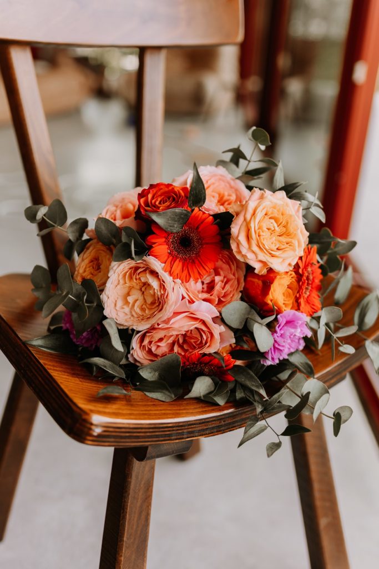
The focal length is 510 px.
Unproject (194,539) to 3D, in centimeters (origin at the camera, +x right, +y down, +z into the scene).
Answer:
(1, 50, 99)

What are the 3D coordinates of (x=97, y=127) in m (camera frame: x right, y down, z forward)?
(-0.78, -1.33, 4.32)

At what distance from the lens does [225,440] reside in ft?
4.06

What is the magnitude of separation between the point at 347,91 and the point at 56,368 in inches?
62.0

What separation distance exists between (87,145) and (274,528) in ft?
11.0

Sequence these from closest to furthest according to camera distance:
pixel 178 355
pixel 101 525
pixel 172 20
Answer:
pixel 178 355, pixel 172 20, pixel 101 525

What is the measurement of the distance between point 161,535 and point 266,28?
4040mm

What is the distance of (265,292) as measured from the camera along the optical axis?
58cm

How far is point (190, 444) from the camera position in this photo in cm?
60

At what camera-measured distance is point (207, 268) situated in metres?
0.57

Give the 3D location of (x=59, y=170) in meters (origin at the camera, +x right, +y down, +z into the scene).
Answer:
(-0.84, -0.73, 3.27)

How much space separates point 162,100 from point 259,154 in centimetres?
279

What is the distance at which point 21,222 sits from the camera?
249cm

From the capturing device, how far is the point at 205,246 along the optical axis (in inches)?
22.6

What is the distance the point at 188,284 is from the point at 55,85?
432cm

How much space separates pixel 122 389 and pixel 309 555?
53cm

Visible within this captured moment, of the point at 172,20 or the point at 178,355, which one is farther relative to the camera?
the point at 172,20

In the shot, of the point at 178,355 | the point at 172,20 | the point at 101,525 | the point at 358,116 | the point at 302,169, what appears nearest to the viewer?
the point at 178,355

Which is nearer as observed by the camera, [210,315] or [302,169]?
[210,315]

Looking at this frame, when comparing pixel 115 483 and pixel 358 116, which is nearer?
pixel 115 483

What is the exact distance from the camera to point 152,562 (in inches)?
37.2

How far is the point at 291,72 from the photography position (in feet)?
9.46

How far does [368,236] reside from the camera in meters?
2.08
